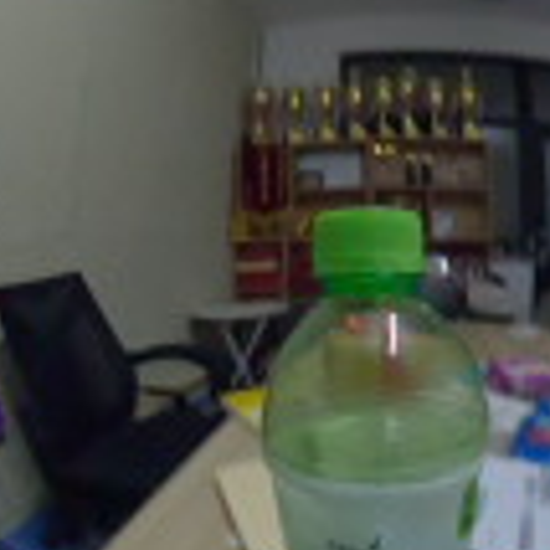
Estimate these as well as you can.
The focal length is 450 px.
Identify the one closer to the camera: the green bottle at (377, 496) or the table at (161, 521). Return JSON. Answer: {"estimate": "green bottle"}
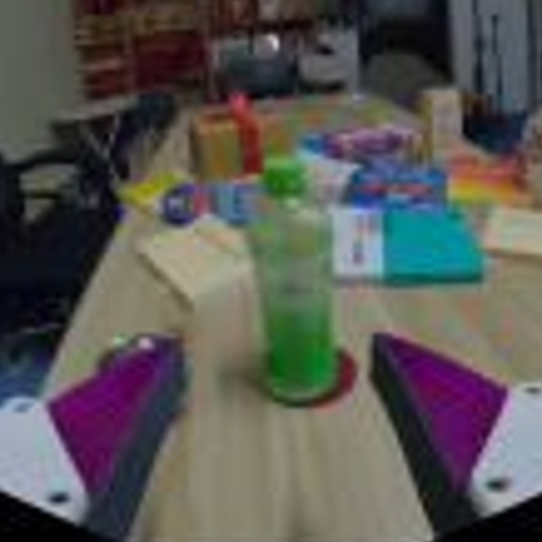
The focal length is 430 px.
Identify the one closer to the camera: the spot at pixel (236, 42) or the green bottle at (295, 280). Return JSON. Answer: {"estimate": "green bottle at (295, 280)"}
